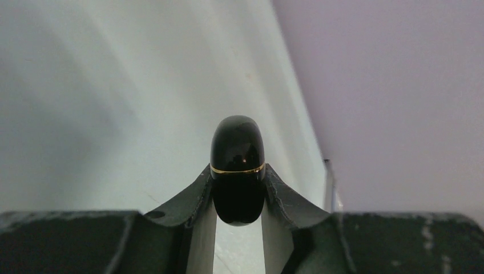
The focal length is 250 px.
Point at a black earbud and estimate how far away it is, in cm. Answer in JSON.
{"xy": [237, 162], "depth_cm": 9.1}
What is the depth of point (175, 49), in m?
0.200
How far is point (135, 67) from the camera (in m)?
0.161
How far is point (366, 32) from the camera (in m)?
0.503
